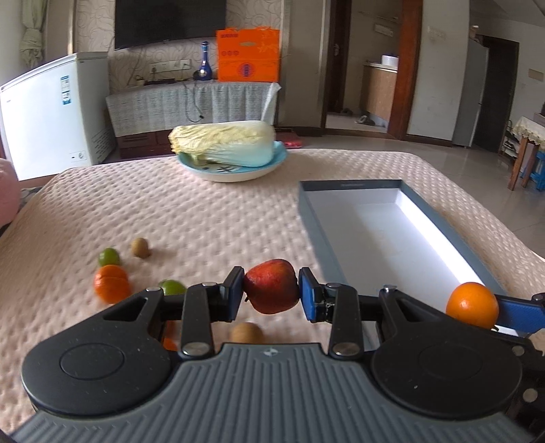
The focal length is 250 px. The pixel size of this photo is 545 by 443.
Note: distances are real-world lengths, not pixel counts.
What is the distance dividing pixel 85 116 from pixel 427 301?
6.185ft

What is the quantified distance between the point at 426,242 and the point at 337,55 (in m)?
3.48

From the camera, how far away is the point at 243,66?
147.2cm

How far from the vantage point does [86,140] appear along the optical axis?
1317 mm

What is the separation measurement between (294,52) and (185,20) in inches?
36.12

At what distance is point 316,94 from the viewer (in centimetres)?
201.6

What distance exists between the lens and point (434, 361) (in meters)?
0.05

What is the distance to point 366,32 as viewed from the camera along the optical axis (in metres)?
2.69

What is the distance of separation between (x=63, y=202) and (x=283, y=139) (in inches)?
68.13

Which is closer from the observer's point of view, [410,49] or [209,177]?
[209,177]

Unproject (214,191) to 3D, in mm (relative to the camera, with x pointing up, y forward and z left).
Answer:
(35, 394, 90)

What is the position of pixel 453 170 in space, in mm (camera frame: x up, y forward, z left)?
(404, 1929, -1725)

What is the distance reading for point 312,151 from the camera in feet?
1.87

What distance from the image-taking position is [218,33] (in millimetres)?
1294

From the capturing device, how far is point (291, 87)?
1942mm

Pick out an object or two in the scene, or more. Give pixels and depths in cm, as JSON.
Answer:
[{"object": "box", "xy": [320, 238], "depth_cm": 26.0}, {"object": "kitchen", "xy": [368, 78], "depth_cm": 297.2}, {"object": "apple", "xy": [270, 290], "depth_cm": 13.0}]

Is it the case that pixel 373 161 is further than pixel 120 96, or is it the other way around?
pixel 120 96

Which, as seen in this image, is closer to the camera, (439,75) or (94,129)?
(94,129)
